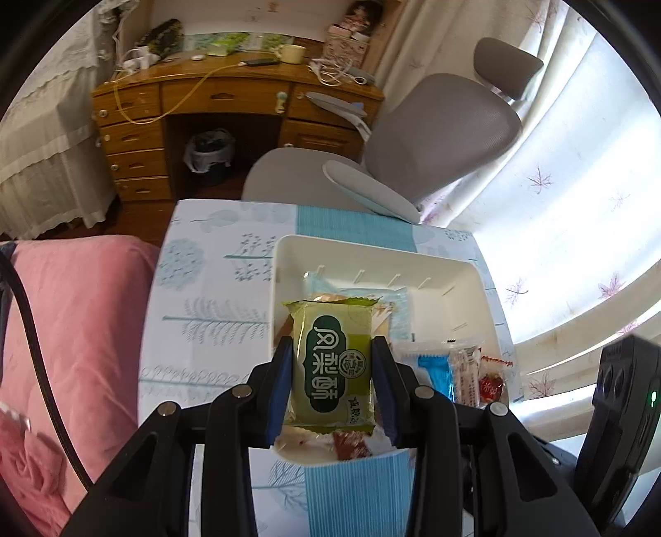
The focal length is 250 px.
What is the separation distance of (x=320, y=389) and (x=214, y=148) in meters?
1.405

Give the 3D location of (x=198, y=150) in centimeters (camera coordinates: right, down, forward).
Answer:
(-68.4, -68.3, 108.4)

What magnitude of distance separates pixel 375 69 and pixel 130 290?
4.026 ft

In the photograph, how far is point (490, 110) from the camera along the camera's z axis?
1.341ft

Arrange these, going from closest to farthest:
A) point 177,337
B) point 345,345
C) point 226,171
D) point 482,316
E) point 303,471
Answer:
point 345,345
point 303,471
point 177,337
point 482,316
point 226,171

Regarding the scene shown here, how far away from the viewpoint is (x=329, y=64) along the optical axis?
2.544 ft

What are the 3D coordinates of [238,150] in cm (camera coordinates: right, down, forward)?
(-52.5, -75.1, 127.3)

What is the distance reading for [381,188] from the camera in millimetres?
451

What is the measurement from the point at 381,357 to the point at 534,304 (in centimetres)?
49.4

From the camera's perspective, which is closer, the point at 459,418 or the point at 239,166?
the point at 459,418

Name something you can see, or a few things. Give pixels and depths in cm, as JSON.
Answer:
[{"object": "green packet", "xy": [333, 364], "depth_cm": 10.5}, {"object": "white bin", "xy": [474, 280], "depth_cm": 36.5}]

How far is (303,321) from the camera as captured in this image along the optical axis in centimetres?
11.0

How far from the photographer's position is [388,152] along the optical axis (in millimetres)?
721

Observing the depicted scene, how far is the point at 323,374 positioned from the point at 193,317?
26.1 centimetres

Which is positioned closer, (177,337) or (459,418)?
(459,418)

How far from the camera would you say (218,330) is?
0.300 m

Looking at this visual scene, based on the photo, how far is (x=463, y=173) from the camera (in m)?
0.465

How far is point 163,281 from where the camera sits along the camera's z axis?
306 millimetres
